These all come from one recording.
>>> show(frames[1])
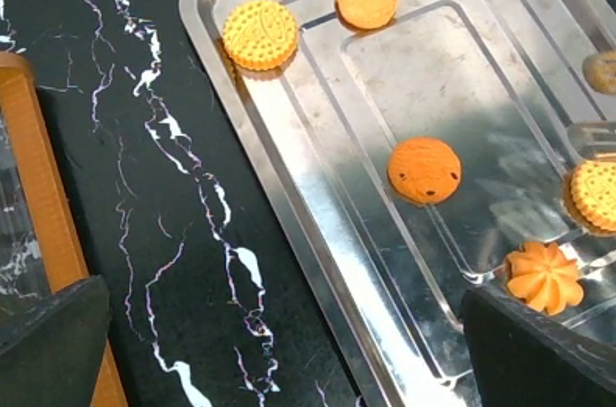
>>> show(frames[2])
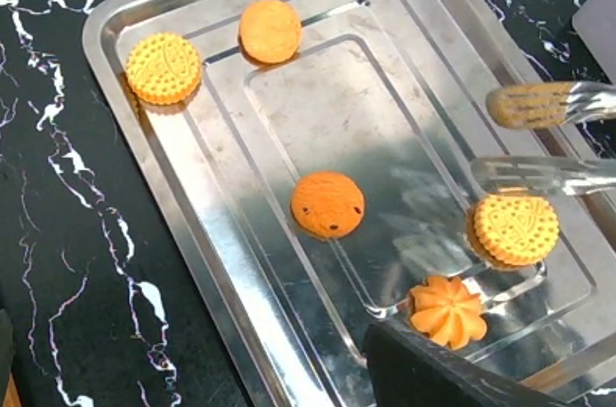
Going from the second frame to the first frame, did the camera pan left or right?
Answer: left
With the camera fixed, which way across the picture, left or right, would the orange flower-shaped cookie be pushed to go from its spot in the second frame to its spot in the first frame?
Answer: right
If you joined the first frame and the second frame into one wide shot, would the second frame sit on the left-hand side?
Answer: no
